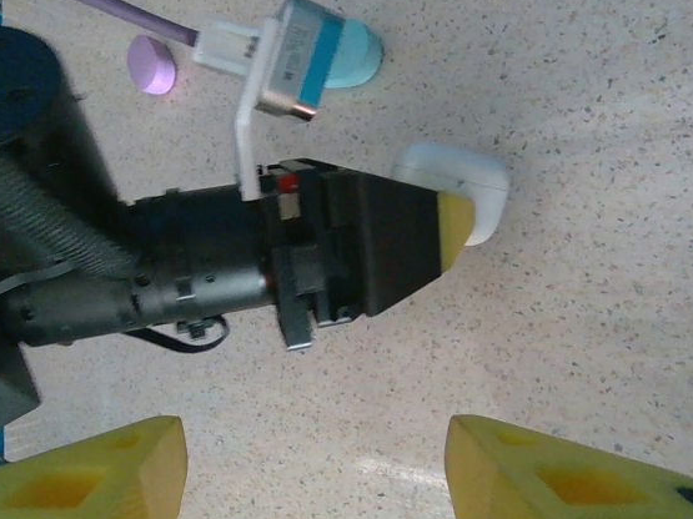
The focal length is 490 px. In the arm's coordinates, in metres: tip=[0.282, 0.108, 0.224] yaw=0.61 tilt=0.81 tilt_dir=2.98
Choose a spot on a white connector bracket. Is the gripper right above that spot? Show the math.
White connector bracket: pixel (282, 66)
Where the gripper would land: (554, 341)
Gap right in the image ≈ -0.055 m
Gap up in the image ≈ 0.110 m
Image right, in the arm's axes = (cos(yaw), sin(yaw)) = (cos(0.61), sin(0.61)) = (0.820, 0.573)
Image up, in the arm's axes = (-sin(yaw), cos(yaw)) = (-0.573, 0.820)
Move = gap right · image right + gap up · image up = -0.055 · (0.820, 0.573) + 0.110 · (-0.573, 0.820) = (-0.108, 0.059) m
Target = tip + move = (0.282, 0.108) + (-0.108, 0.059) = (0.174, 0.167) m
Length of the move = √((-0.108)² + 0.059²) = 0.123 m
Lined up (within 0.02 m)? 0.123 ≥ 0.02, so no
